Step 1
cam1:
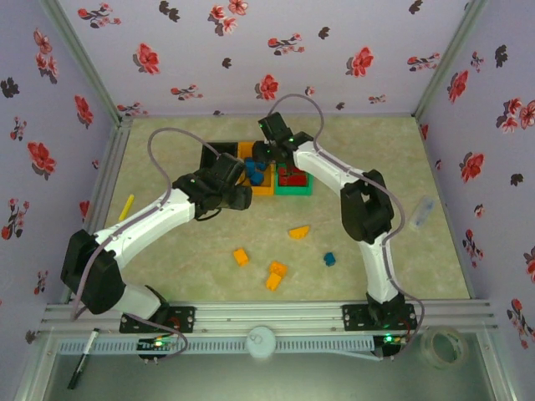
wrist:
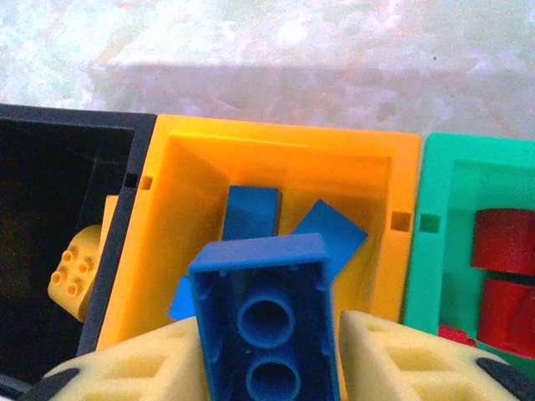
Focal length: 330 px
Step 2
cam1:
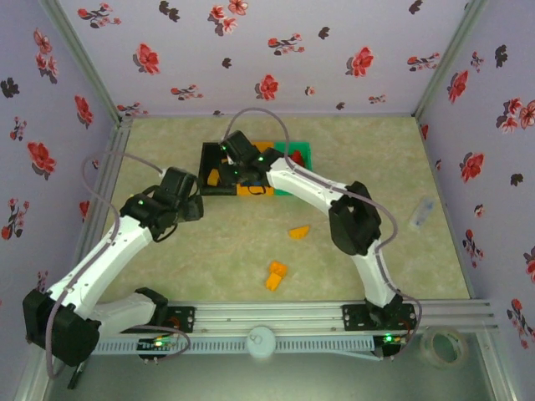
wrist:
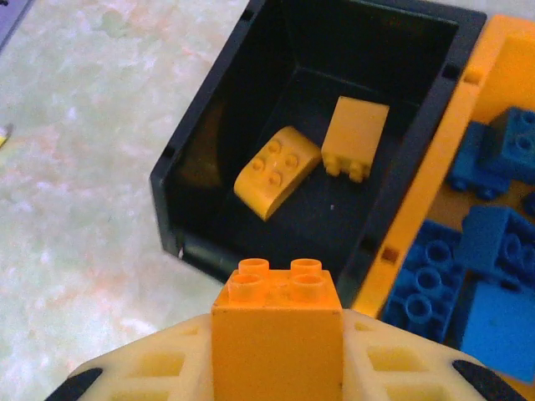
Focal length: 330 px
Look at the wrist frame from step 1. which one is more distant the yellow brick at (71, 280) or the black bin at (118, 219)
The yellow brick
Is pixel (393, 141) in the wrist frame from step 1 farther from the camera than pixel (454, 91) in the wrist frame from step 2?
No
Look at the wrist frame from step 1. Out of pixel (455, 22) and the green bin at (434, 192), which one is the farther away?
Pixel (455, 22)
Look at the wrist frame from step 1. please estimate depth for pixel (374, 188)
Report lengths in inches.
~7 inches
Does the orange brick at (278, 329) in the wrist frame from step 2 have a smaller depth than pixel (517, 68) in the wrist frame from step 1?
Yes
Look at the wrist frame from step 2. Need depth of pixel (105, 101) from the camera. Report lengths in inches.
~12 inches
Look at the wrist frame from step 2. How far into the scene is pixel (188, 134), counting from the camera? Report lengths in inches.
~7 inches
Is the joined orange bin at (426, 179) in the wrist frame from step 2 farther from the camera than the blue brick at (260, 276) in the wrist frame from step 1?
Yes
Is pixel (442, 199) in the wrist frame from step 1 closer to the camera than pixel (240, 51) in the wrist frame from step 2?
Yes
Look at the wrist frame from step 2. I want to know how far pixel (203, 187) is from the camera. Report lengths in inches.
~8 inches
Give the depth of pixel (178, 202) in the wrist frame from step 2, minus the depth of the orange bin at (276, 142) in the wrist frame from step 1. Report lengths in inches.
2 inches
